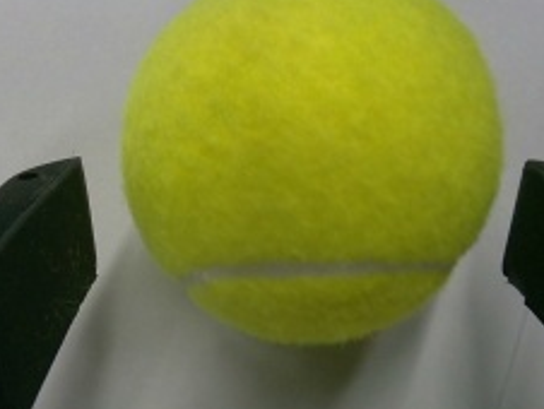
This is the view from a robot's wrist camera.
Measured across, the tennis ball comes to 5.9 cm.
